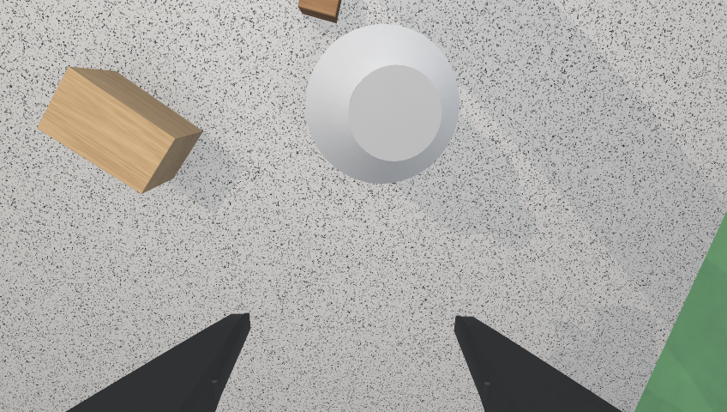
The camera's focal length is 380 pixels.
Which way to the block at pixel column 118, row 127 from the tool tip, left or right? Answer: Left, no doubt.
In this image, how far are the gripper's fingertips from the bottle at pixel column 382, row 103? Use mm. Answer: 68 mm away.
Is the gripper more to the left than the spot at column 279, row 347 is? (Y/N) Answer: N
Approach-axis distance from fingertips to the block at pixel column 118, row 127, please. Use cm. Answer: The block at pixel column 118, row 127: 13.7 cm.
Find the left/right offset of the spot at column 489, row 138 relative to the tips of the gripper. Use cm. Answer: Something like 10.0 cm right.
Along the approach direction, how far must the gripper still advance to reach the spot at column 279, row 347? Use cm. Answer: It's 18.2 cm.
